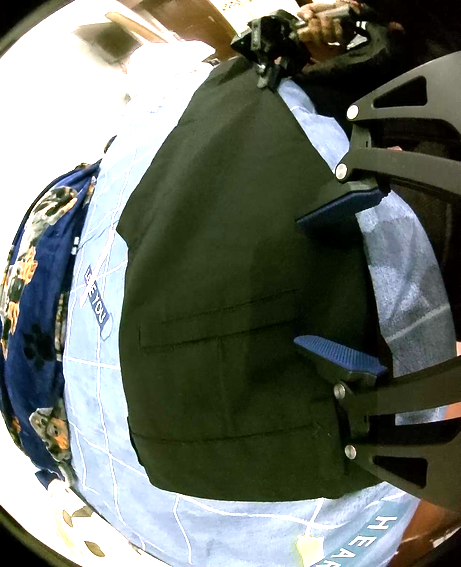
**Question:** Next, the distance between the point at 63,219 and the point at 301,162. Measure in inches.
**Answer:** Around 19.2 in, point to point.

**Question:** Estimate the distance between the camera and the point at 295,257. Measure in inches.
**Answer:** Roughly 4.8 in.

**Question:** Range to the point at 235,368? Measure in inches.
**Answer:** Approximately 4.5 in.

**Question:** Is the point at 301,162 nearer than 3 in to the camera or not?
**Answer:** no

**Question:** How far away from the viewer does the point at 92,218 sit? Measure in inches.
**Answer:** It's roughly 15.0 in from the lens.

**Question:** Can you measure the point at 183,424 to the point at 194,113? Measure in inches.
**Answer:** I get 16.3 in.

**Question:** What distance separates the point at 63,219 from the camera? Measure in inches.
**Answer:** 13.9 in, roughly.

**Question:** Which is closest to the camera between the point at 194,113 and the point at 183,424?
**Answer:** The point at 183,424 is nearer the lens.

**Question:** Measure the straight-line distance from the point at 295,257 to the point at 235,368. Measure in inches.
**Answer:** Best guess: 2.8 in.

